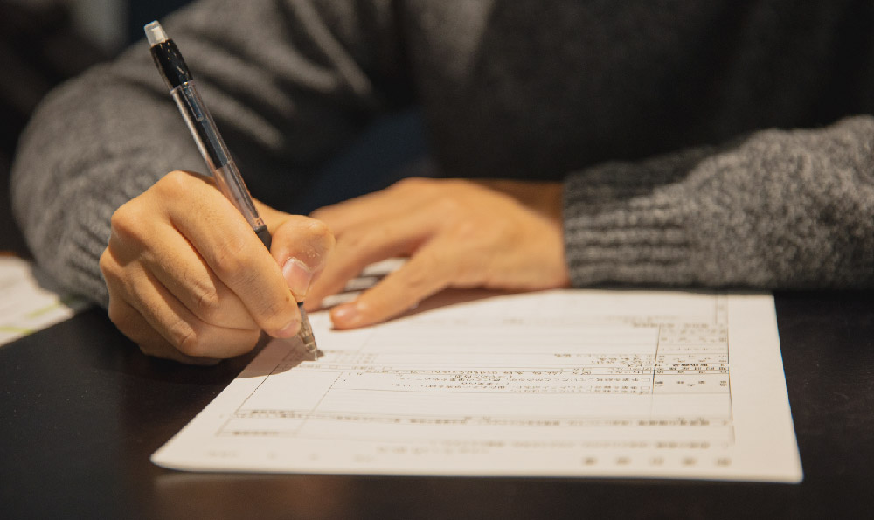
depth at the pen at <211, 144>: 32.4 cm
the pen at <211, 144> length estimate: 13.4 cm
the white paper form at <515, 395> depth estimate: 30.0 cm
